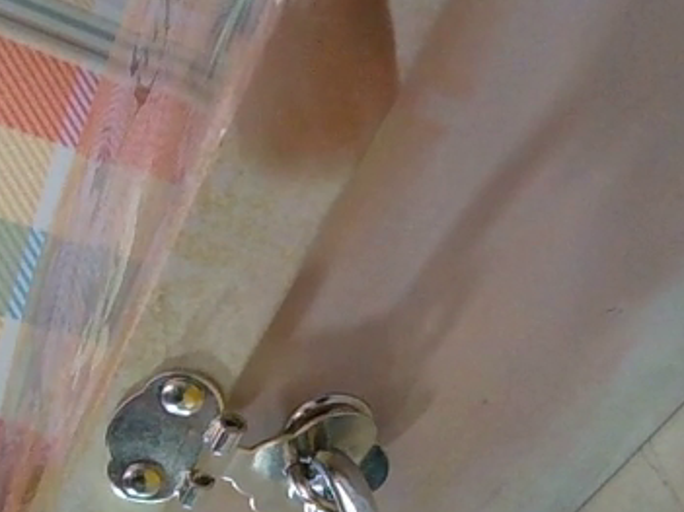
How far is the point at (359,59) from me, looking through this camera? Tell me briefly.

About 7.6 centimeters.

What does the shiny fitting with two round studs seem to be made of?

It seems to be made of shiny, silver-coloured metal.

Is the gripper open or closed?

Can't tell; no gripper is clearly visible.

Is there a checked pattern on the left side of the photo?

Yes, a colourful checked pattern.

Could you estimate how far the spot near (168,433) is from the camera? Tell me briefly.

9.5 centimeters.

